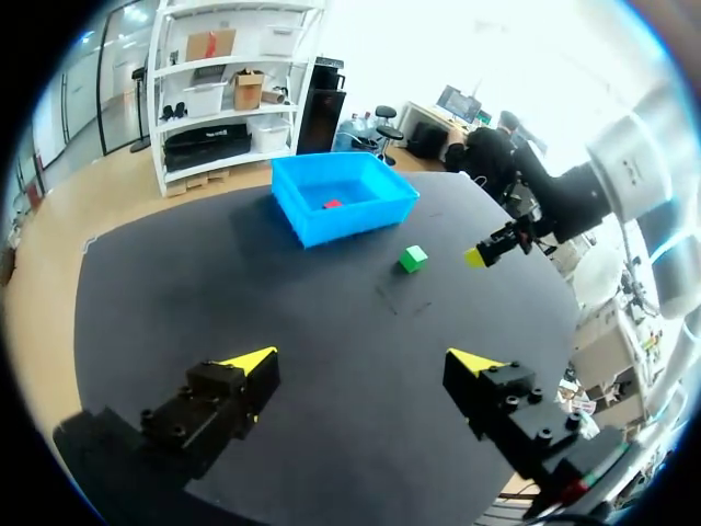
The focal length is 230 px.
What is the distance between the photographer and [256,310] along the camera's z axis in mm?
260

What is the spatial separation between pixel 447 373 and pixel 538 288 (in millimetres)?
573

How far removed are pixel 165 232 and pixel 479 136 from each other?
2.033 meters

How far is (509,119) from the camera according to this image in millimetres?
1317

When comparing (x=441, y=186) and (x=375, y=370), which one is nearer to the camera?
(x=375, y=370)

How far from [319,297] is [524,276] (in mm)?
511

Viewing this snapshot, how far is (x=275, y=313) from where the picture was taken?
26.5 cm

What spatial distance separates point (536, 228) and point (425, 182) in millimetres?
487

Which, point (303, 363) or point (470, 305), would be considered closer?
point (303, 363)

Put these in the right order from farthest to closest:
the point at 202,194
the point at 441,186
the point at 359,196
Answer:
1. the point at 202,194
2. the point at 441,186
3. the point at 359,196

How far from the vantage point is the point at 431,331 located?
1.018 ft

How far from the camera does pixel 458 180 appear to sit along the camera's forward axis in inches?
28.93

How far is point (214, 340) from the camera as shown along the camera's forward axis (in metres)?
0.219

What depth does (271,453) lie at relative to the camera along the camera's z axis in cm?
16.3

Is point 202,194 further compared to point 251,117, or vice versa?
point 251,117

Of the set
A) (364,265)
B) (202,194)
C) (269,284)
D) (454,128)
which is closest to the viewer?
(269,284)

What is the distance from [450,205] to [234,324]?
571mm

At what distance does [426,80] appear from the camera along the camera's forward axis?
80.04 inches

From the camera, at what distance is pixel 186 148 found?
1.120 m

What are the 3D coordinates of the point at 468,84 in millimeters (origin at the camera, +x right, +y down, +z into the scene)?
(1505, -2571, 2203)

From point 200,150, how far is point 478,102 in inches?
115.64

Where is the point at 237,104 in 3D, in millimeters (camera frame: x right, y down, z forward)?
(-812, -1072, 1065)

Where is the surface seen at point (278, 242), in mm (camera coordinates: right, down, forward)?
(-125, -39, 335)
